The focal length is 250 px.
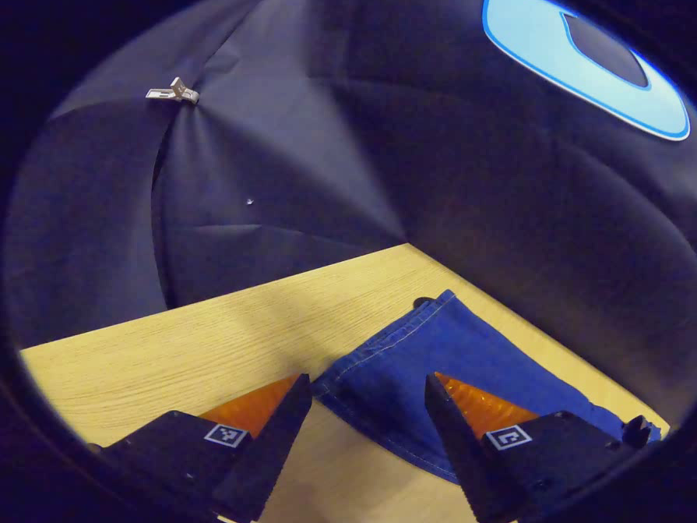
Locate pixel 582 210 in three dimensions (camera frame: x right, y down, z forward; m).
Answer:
(0.244, -0.064, 0.171)

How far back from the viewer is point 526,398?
0.161 m

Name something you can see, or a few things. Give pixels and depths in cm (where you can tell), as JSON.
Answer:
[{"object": "jeans", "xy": [452, 362], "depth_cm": 20.4}, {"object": "worktop", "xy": [187, 354]}]

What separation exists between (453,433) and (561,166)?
11.07 inches

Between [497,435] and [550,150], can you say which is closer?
[497,435]

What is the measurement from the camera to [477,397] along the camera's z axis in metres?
0.100

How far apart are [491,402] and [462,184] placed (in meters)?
0.271

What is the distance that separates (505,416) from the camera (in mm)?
75

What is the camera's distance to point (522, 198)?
221 millimetres

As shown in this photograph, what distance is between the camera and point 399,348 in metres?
0.216

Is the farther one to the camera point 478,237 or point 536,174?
point 478,237

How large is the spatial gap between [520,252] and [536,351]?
15.0 cm

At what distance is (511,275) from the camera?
0.278m

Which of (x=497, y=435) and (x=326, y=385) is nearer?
(x=497, y=435)

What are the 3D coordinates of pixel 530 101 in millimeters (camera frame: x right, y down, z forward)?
(184, -194, 154)

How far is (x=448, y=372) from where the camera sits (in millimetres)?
195

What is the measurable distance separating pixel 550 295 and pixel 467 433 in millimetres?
271

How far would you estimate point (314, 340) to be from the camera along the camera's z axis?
220 mm
